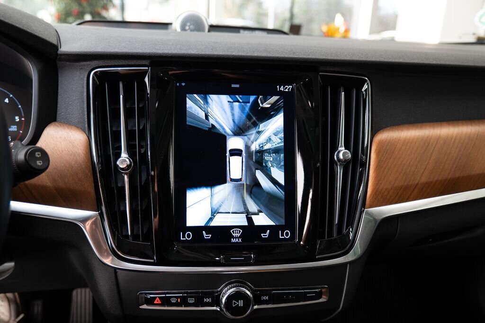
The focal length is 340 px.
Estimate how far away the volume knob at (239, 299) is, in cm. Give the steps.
Opposite edges: (236, 283), (236, 318)
Real size ≈ 3.8 cm
Apparent size = 318 - 283 = 35 px
Distance = focal length × real size / apparent size = 340 × 3.8 / 35 = 36.9 cm
